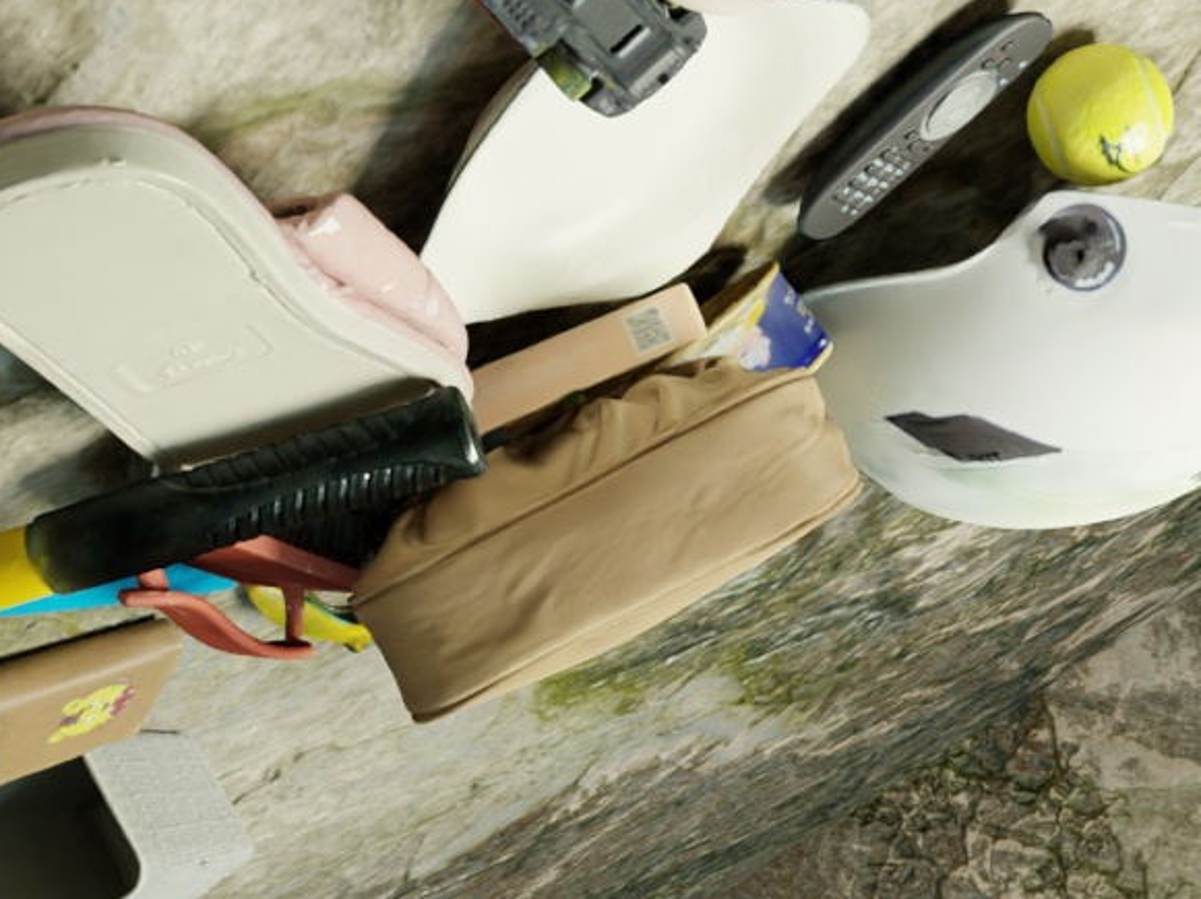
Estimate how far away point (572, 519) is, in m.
0.719
